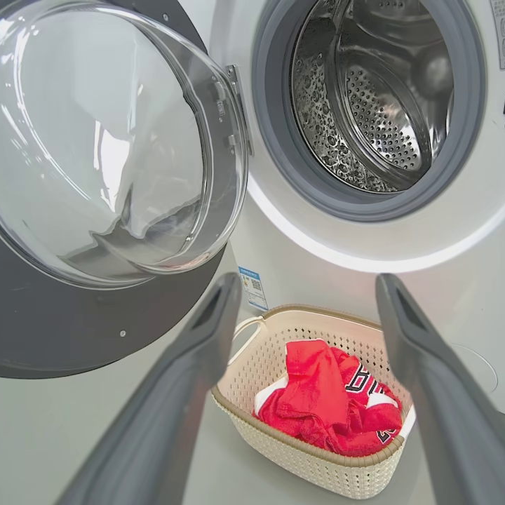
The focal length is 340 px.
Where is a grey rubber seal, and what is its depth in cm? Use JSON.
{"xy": [352, 204], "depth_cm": 47.5}
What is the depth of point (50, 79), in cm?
26.1
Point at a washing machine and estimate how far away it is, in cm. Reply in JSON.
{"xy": [426, 130], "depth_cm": 55.1}
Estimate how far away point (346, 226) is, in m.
0.496
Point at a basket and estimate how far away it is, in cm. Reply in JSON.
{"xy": [355, 477], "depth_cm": 38.6}
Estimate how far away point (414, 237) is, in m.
0.449
